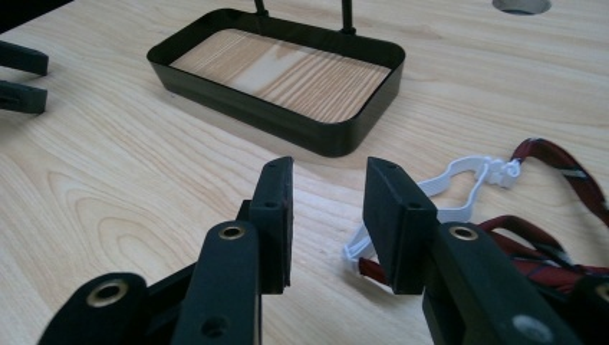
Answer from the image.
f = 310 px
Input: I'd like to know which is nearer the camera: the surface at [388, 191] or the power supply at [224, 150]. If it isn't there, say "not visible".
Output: not visible
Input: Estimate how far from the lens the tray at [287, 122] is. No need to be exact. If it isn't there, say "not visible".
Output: about 0.20 m
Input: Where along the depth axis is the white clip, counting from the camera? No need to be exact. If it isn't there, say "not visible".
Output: about 0.18 m
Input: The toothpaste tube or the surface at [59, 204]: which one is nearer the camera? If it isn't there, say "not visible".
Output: not visible
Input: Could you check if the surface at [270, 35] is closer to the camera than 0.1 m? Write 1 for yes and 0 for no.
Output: 0
